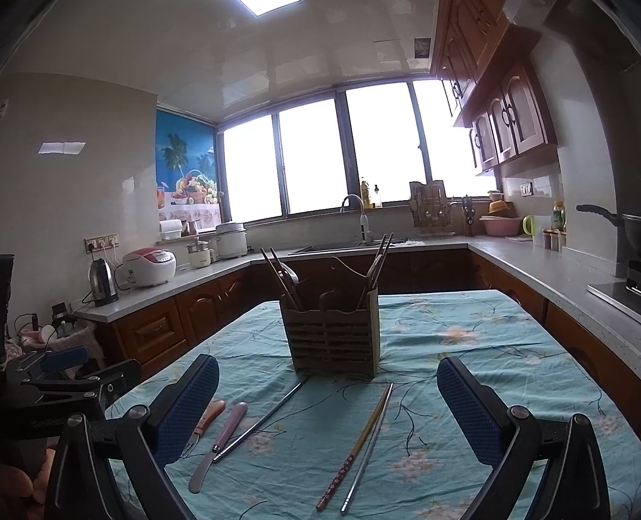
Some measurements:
Operator: Identify the one closer to the camera: the slatted utensil caddy at (334,335) or the patterned chopstick at (355,450).
Robot: The patterned chopstick.
Operator: Identify the one closer to the camera: the point at (468,250) or the point at (384,71).
Robot: The point at (468,250).
Operator: Identify the one closer to the camera: the point at (165,231) or the point at (448,179).
Robot: The point at (165,231).
Operator: Identify the one closer to the camera: the point at (311,167) or the point at (340,412).
Robot: The point at (340,412).
